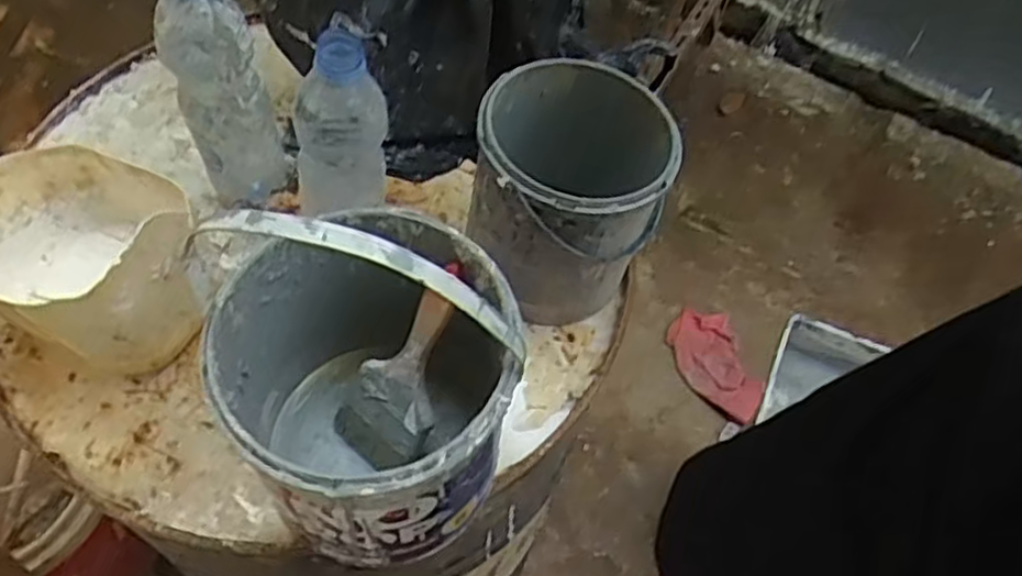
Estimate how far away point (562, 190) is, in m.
0.585
